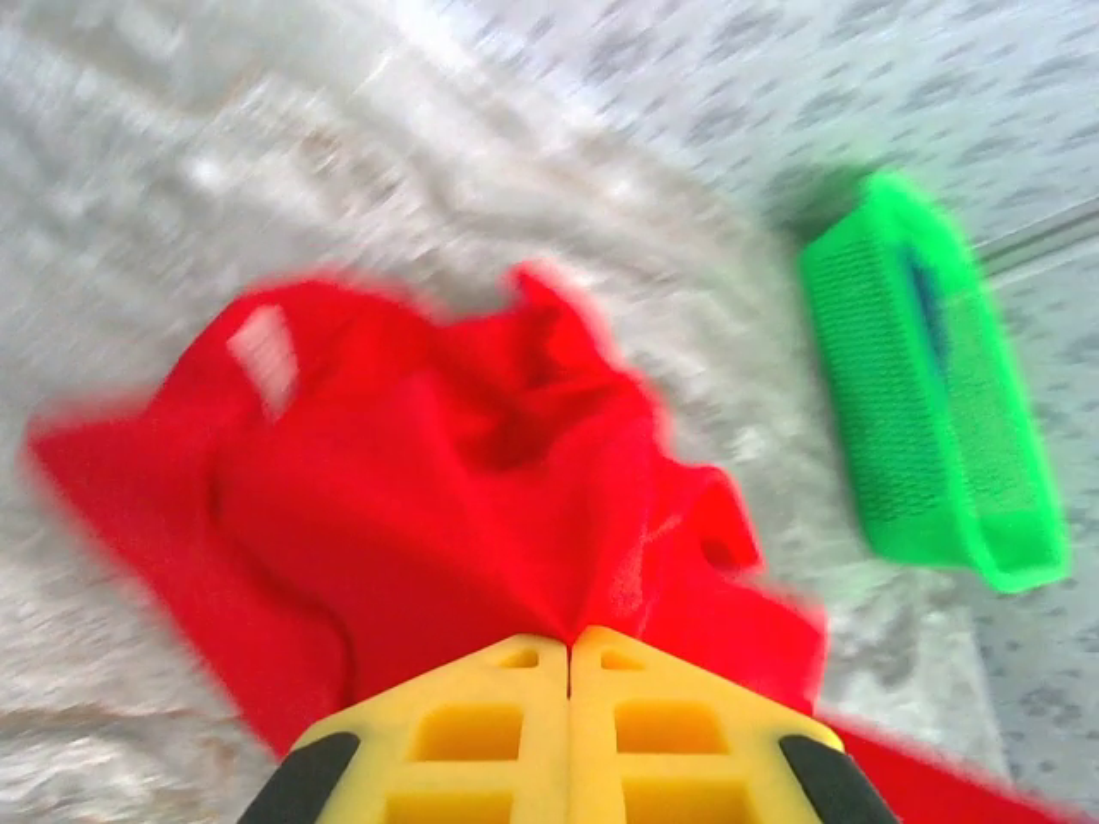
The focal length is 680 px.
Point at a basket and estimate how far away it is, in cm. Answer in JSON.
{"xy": [948, 467], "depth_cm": 50.0}
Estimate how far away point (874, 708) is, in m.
0.515
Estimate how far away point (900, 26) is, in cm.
47.5
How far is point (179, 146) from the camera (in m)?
0.280
